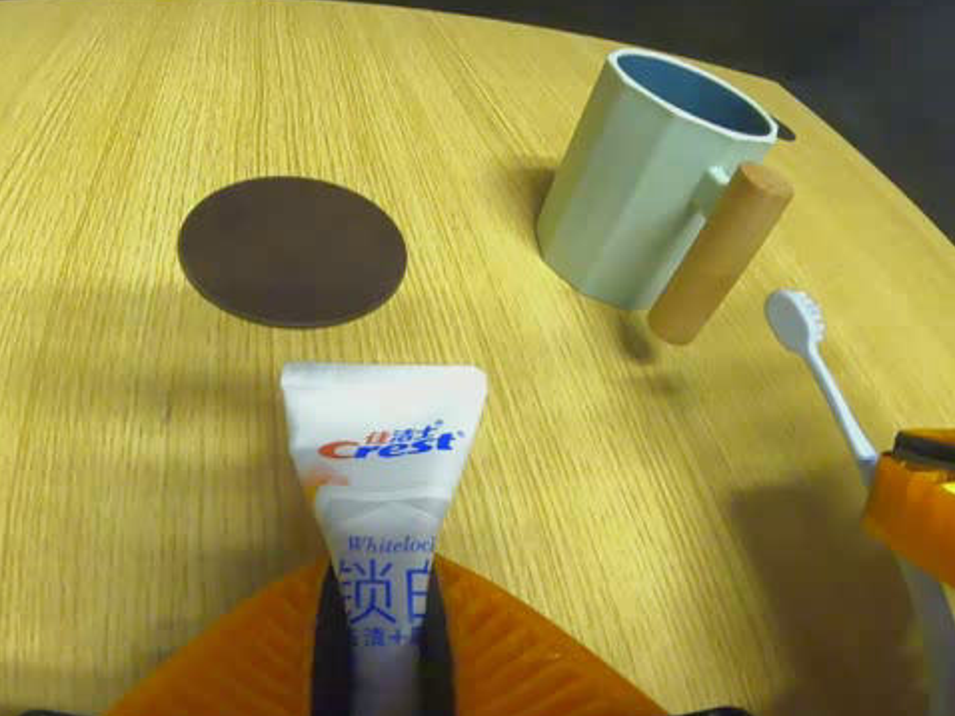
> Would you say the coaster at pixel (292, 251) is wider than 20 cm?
no
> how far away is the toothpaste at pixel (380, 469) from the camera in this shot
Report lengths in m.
roughly 0.124 m
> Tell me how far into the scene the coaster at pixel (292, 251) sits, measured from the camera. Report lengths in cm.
roughly 27.0 cm
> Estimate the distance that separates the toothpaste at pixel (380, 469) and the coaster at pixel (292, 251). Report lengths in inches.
roughly 6.4 in
